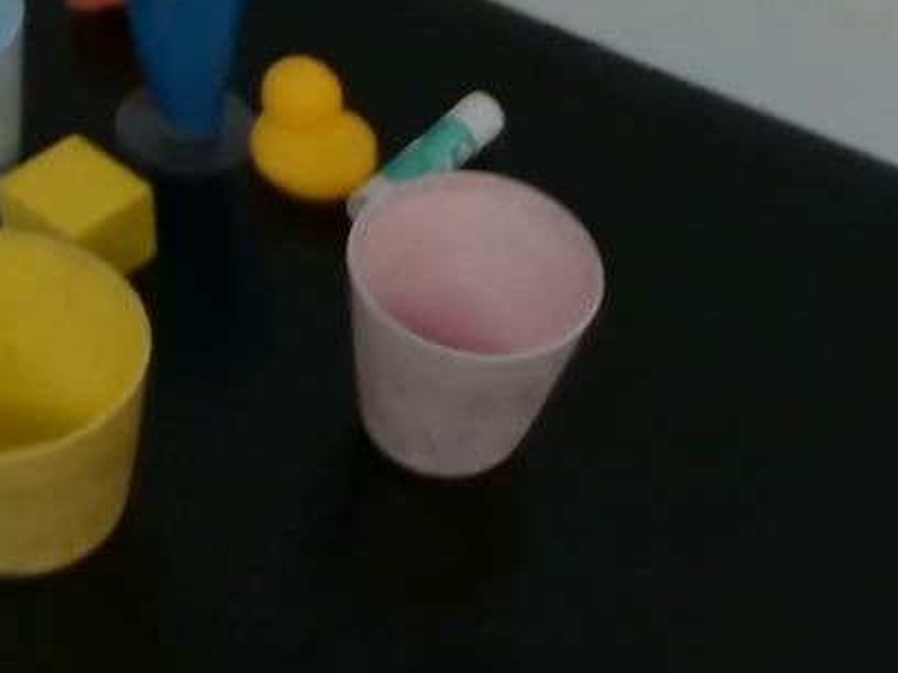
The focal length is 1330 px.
Question: Grasp planning: width of the pink cup at 476,276? Use cm. Number only.
Answer: 7.8

Question: Please compute the straight-line distance between the pink cup at 476,276 and the yellow cup at 31,335. Use cm. Number only.
Answer: 14.8

Question: Camera distance of the yellow cup at 31,335? Use cm. Number only.
Answer: 42.2

